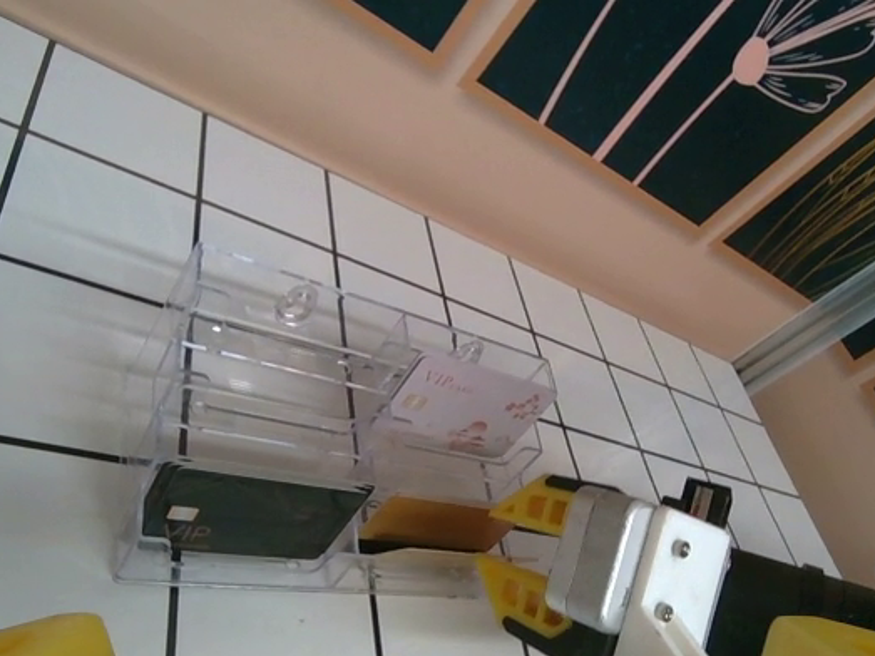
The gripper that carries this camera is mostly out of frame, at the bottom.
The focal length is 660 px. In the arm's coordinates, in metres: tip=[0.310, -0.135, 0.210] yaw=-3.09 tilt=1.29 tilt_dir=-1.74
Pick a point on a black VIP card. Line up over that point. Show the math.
Black VIP card: pixel (246, 512)
Spot straight below the gripper: below the picture
Gap right in the picture ≈ 0.020 m
Gap up in the picture ≈ 0.120 m
Picture right, in the arm's axes = (cos(yaw), sin(yaw)) = (cos(-3.09), sin(-3.09)) = (-0.999, -0.052)
Picture up, in the arm's axes = (-sin(yaw), cos(yaw)) = (0.052, -0.999)
Move = gap right · picture right + gap up · picture up = 0.020 · (-0.999, -0.052) + 0.120 · (0.052, -0.999) = (-0.014, -0.121) m
Goal = tip + move = (0.310, -0.135) + (-0.014, -0.121) = (0.296, -0.256) m
Distance to move = √((-0.014)² + (-0.121)²) = 0.122 m
Lined up already (within 0.02 m)? 0.122 ≥ 0.02, so no
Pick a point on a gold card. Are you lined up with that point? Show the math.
Gold card: pixel (429, 524)
Spot straight below the gripper: below the picture
Gap right in the picture ≈ 0.112 m
Gap up in the picture ≈ 0.145 m
Picture right, in the arm's axes = (cos(yaw), sin(yaw)) = (cos(-3.09), sin(-3.09)) = (-0.999, -0.052)
Picture up, in the arm's axes = (-sin(yaw), cos(yaw)) = (0.052, -0.999)
Move = gap right · picture right + gap up · picture up = 0.112 · (-0.999, -0.052) + 0.145 · (0.052, -0.999) = (-0.104, -0.151) m
Goal = tip + move = (0.310, -0.135) + (-0.104, -0.151) = (0.206, -0.286) m
Distance to move = √((-0.104)² + (-0.151)²) = 0.183 m
Lined up (within 0.02 m)? 0.183 ≥ 0.02, so no
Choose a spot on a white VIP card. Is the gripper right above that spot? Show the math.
White VIP card: pixel (459, 402)
Spot straight below the gripper: below the picture
Gap right in the picture ≈ 0.099 m
Gap up in the picture ≈ 0.190 m
Picture right, in the arm's axes = (cos(yaw), sin(yaw)) = (cos(-3.09), sin(-3.09)) = (-0.999, -0.052)
Picture up, in the arm's axes = (-sin(yaw), cos(yaw)) = (0.052, -0.999)
Move = gap right · picture right + gap up · picture up = 0.099 · (-0.999, -0.052) + 0.190 · (0.052, -0.999) = (-0.089, -0.195) m
Goal = tip + move = (0.310, -0.135) + (-0.089, -0.195) = (0.221, -0.330) m
Distance to move = √((-0.089)² + (-0.195)²) = 0.214 m
Lined up (within 0.02 m)? 0.214 ≥ 0.02, so no
